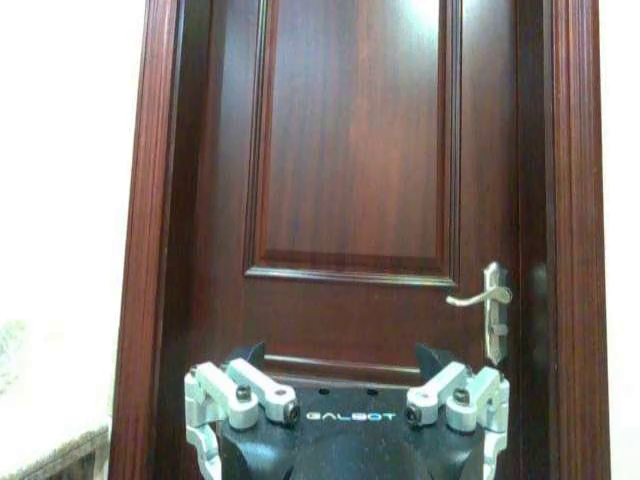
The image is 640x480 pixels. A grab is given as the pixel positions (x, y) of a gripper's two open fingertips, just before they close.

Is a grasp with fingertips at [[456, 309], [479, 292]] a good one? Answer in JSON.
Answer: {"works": false, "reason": "finger_hits_object"}

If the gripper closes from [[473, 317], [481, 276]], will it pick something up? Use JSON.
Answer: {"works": true}

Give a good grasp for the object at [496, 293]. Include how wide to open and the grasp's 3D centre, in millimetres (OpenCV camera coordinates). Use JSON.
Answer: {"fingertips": [[473, 287], [475, 308]], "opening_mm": 32, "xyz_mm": [296, 81, 644]}

